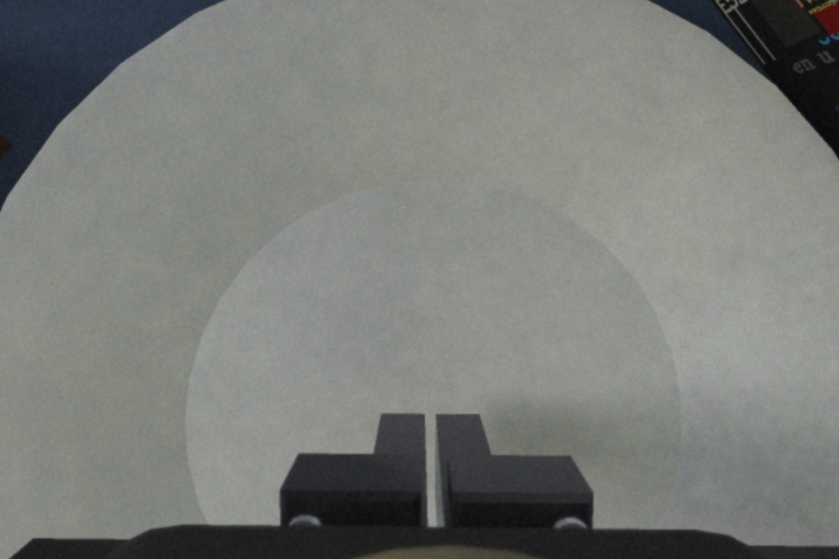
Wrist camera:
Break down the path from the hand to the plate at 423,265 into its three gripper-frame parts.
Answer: Left: 0.001 meters, up: 0.039 meters, forward: 0.016 meters.
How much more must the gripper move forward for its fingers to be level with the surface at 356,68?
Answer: 0.006 meters.
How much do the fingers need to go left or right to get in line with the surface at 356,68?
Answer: Left: 0.016 meters.
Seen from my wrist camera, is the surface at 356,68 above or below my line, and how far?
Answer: Up: 0.084 meters.
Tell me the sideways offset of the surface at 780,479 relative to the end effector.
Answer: Right: 0.083 meters.
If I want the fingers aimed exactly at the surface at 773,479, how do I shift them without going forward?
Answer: Right: 0.082 meters, down: 0.011 meters.
